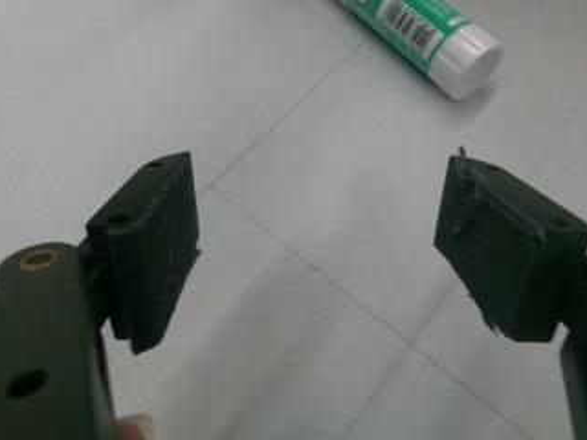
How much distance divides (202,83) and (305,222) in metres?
0.085

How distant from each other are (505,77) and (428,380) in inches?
5.13

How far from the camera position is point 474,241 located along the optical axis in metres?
0.089

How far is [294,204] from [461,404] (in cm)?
8.5

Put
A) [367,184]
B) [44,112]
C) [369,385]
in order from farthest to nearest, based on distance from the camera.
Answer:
1. [44,112]
2. [367,184]
3. [369,385]

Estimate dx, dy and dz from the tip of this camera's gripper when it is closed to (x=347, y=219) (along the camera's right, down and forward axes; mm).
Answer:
(16, 4, 39)

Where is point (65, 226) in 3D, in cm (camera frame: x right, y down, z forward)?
(-8.8, 0.2, 15.2)

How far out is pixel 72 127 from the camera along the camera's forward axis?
174 mm

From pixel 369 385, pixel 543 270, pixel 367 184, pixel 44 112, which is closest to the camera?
pixel 543 270

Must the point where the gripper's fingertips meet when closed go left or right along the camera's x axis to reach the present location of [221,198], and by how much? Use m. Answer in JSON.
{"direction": "left", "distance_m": 0.032}

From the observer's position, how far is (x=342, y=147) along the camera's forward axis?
0.526ft

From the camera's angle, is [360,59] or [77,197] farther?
[360,59]

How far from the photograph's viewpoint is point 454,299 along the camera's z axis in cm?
13.1

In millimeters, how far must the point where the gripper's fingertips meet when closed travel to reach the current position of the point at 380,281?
45

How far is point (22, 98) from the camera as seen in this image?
0.184 m

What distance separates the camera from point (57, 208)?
0.512 ft

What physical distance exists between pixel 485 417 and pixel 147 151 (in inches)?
6.05

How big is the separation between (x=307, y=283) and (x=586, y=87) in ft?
0.471

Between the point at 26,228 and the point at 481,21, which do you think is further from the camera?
the point at 481,21

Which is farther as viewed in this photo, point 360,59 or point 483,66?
point 360,59

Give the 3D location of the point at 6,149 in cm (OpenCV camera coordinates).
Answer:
(-12.5, -3.1, 17.1)

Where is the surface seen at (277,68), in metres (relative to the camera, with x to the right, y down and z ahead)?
(-0.007, -0.069, 0.181)

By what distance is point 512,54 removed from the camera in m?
0.176

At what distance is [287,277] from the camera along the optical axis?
5.43 inches

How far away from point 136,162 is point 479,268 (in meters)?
0.134

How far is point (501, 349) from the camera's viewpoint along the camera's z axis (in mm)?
123

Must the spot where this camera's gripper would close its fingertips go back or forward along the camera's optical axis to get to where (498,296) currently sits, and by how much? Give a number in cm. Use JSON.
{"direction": "back", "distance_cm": 2.5}
